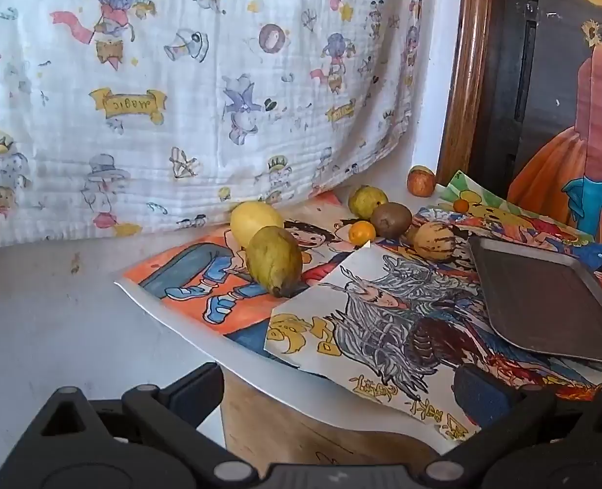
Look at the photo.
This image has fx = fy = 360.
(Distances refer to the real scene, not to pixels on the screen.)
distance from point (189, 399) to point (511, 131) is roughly 107 cm
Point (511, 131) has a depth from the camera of 88 cm.
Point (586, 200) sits 79 cm from the camera.
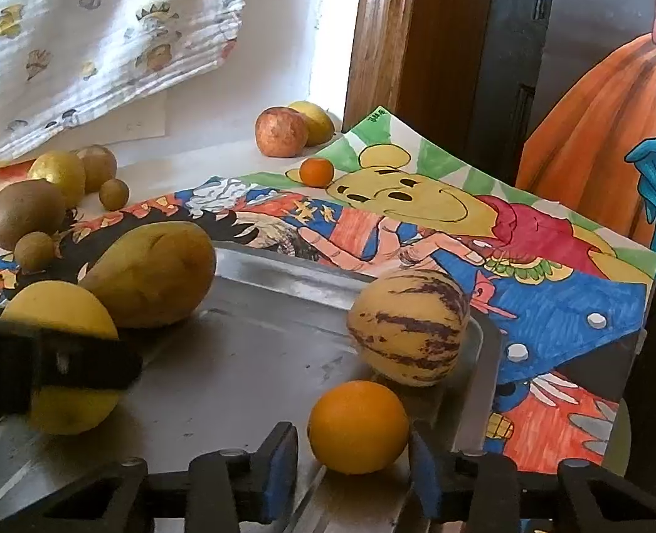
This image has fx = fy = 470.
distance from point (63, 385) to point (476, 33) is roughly 70 cm
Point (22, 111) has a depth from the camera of 35 cm.
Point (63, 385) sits 14 cm from the camera.
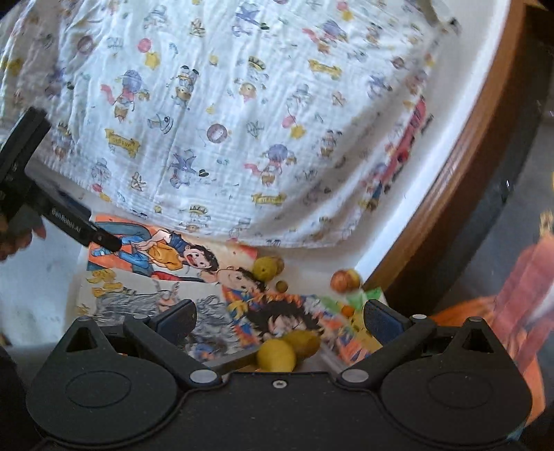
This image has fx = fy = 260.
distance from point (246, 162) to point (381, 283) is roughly 54 cm
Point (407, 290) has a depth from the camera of 80 cm.
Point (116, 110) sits 33 cm from the camera.
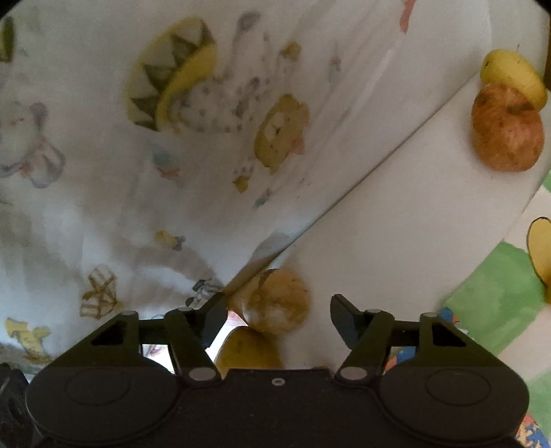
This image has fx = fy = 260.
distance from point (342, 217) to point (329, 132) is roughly 10 cm
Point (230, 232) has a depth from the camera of 13 cm.
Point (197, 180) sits 9 cm from the camera.
